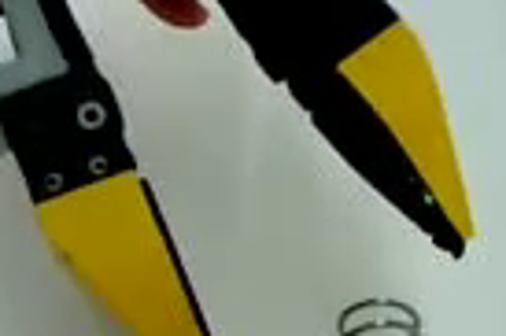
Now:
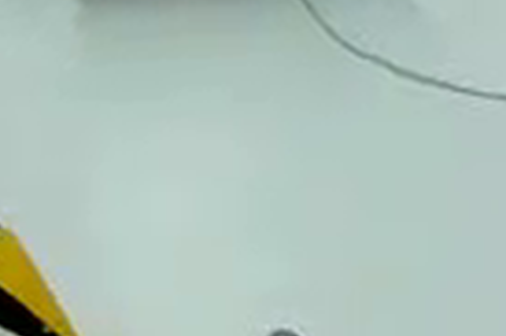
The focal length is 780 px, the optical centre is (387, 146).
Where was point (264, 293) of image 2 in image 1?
out of view
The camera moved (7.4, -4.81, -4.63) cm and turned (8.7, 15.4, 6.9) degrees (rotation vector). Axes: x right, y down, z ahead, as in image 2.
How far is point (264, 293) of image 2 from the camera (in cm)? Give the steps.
In image 1: out of view, so can't triangulate
Depth by eye ≈ 32.3 cm
